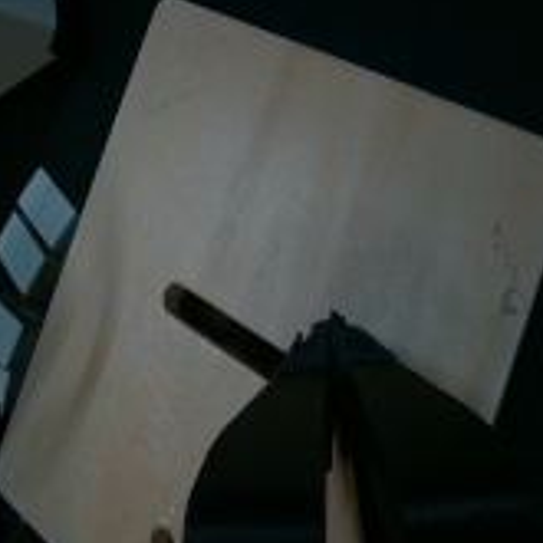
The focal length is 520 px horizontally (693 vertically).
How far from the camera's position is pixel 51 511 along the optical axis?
0.207m

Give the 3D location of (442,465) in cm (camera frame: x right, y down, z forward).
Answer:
(2.6, 2.2, 7.6)

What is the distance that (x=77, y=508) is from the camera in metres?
0.202

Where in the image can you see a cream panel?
[297,284]

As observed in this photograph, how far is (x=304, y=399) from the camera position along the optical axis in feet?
0.328

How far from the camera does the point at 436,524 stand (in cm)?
6.9

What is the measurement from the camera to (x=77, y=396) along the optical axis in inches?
8.27

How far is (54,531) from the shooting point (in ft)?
0.673

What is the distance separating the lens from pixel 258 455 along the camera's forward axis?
8.3 cm

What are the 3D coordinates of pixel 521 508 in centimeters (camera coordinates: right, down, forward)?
(3.5, 2.5, 6.9)

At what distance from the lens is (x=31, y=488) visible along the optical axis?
213mm
